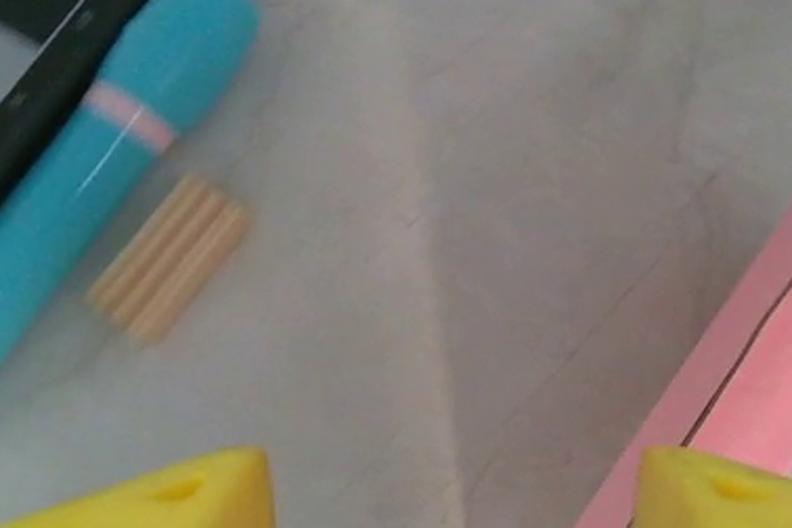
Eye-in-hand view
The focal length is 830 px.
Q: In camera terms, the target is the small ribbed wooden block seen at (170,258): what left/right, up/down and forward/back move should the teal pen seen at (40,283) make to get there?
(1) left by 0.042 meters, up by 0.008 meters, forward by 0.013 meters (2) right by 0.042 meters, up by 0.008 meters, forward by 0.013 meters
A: (2) right by 0.042 meters, up by 0.008 meters, forward by 0.013 meters
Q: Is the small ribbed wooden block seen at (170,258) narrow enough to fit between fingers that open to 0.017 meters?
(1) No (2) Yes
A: (1) No
